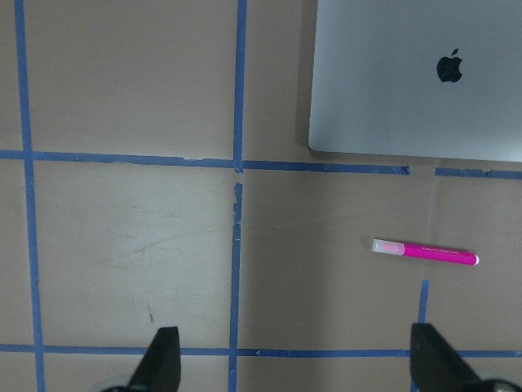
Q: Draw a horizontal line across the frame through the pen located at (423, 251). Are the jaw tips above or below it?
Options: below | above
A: below
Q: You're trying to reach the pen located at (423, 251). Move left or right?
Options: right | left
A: right
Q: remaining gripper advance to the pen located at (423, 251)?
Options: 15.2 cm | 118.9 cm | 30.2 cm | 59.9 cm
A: 30.2 cm
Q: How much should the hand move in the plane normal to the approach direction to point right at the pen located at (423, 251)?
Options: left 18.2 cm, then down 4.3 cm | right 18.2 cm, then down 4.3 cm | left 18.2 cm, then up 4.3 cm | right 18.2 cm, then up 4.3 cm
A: right 18.2 cm, then down 4.3 cm
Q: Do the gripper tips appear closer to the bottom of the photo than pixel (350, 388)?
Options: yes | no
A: no
